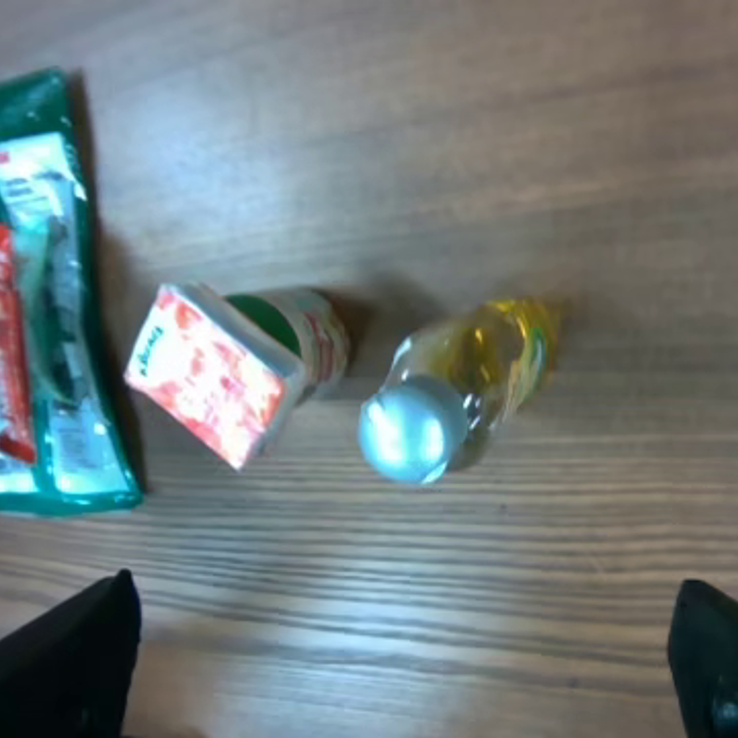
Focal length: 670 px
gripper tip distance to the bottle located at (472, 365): 0.142 meters
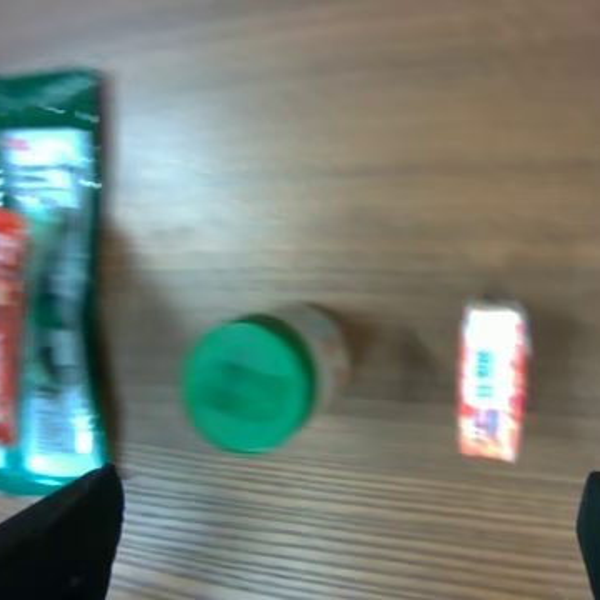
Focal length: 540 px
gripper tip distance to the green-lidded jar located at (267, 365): 0.162 meters
